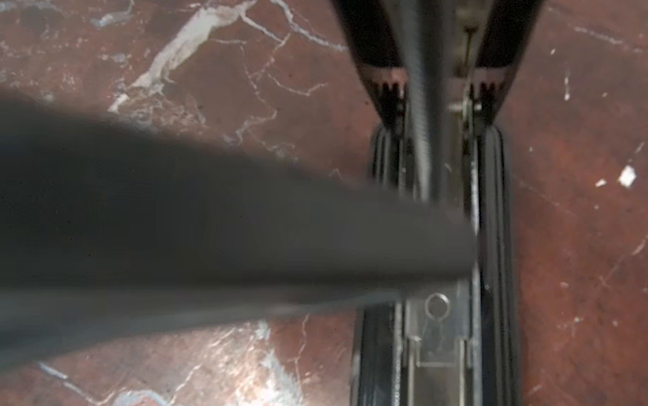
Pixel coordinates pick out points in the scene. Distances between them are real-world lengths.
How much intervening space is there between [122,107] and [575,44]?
141 mm

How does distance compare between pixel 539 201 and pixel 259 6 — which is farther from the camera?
pixel 259 6

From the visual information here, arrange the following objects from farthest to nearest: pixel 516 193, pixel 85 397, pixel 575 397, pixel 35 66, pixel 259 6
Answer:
1. pixel 35 66
2. pixel 259 6
3. pixel 85 397
4. pixel 516 193
5. pixel 575 397

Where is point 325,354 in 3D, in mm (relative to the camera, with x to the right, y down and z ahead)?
(1, 37, 123)

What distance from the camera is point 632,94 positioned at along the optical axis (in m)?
0.117

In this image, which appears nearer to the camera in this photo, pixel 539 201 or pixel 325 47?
pixel 539 201

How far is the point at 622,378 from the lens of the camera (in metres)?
0.096

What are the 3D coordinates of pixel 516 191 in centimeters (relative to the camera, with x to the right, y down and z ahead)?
(5.1, -0.3, 12.0)

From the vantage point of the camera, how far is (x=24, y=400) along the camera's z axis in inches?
5.86

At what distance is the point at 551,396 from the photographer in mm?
101

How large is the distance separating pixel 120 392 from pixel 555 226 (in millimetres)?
122

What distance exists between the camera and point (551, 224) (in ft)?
0.372

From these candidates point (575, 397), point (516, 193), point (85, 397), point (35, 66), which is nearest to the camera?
point (575, 397)

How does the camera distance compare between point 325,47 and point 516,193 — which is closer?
point 516,193

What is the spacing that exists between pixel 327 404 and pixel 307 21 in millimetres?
109

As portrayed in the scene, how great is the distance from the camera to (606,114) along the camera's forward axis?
0.387 feet

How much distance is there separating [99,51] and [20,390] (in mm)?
102

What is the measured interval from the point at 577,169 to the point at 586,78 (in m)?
0.026

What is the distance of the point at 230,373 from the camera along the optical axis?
0.427 feet

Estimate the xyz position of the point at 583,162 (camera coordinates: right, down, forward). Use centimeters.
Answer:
(6.8, -1.0, 11.6)

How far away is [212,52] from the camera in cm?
16.9

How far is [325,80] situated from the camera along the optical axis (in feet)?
0.496

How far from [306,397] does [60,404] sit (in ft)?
0.229
